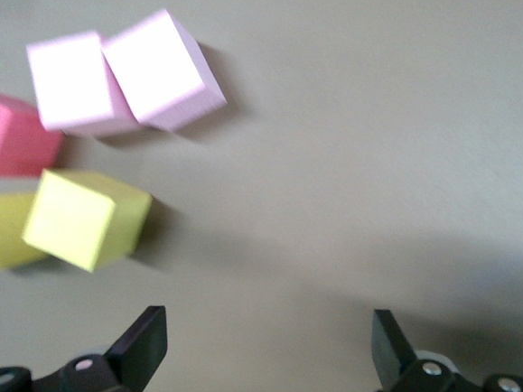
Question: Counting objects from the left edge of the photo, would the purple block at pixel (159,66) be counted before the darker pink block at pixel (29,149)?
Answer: no

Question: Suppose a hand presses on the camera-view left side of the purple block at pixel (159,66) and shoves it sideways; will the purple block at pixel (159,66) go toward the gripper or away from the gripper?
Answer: toward the gripper

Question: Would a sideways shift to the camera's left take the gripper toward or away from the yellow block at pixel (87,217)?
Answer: toward

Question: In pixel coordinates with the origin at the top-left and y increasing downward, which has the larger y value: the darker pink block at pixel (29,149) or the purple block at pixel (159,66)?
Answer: the darker pink block

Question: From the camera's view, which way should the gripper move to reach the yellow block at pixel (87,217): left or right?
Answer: left

